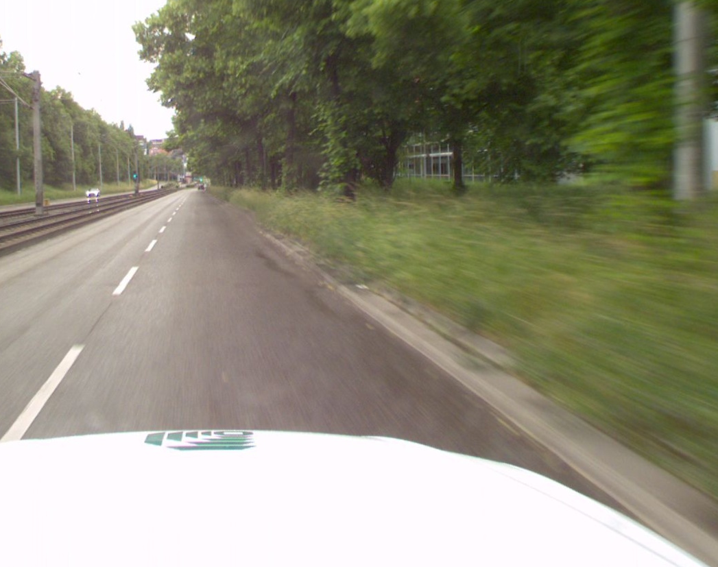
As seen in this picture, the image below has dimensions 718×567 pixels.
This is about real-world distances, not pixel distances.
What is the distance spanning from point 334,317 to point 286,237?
9245 millimetres

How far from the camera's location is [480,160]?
4376cm

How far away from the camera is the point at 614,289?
5285 millimetres

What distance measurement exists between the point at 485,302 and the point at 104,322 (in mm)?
3969

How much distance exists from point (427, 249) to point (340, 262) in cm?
404

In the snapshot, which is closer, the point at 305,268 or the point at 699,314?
the point at 699,314

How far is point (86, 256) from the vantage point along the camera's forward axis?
43.6ft

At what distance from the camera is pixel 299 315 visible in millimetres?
7814

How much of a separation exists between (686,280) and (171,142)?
49387 millimetres

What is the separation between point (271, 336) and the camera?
21.8ft

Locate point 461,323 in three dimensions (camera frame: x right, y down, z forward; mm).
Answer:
(813, 313, 6370)

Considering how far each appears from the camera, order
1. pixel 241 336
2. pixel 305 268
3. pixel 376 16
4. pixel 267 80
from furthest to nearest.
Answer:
pixel 267 80, pixel 305 268, pixel 376 16, pixel 241 336

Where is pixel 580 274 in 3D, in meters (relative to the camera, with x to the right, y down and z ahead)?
(1.63, -0.11, 5.85)

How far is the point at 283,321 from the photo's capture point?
7.50 metres

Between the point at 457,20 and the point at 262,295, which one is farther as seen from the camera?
the point at 457,20

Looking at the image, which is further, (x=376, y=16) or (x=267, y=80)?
(x=267, y=80)

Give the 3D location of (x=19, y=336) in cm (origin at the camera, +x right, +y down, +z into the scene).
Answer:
(-341, 58, 626)

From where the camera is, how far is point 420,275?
8.00 metres

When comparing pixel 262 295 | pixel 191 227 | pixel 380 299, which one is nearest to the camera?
pixel 380 299

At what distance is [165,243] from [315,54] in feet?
19.7

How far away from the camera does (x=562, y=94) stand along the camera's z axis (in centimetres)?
1972

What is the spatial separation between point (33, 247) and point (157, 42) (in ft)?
38.6

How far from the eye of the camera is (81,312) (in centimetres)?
756
